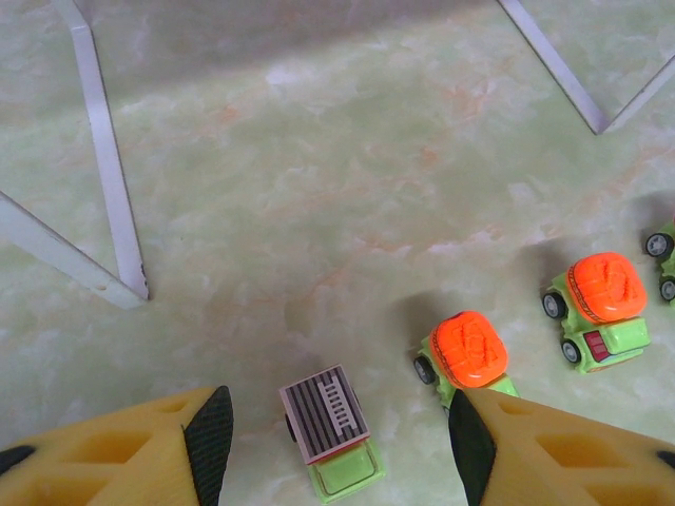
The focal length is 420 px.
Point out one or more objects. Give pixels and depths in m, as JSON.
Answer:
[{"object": "bench", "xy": [111, 161], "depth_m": 0.235}, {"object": "grey-roofed car", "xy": [329, 427], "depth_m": 0.153}, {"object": "orange-topped car", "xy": [466, 353], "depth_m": 0.164}]

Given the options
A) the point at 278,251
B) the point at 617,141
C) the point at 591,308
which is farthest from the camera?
the point at 617,141

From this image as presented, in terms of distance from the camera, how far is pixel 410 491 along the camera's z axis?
0.581 ft

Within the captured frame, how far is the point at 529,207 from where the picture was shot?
0.230 meters

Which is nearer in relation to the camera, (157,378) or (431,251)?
(157,378)

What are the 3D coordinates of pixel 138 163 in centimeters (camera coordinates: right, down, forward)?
(-11.4, -5.1, 23.6)

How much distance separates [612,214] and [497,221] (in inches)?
2.60

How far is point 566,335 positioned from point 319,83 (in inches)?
7.86

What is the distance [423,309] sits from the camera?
207 mm

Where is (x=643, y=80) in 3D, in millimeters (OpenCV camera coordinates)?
(198, -111, 265)

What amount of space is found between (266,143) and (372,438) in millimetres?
168

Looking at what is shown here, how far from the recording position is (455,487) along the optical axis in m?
0.178

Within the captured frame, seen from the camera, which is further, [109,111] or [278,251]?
[109,111]

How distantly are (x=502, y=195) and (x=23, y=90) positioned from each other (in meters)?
0.296

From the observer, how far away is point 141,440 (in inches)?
2.78

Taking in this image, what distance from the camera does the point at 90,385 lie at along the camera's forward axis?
19.1 cm

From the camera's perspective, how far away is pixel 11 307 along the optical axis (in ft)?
0.669

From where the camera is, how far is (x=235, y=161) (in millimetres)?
237
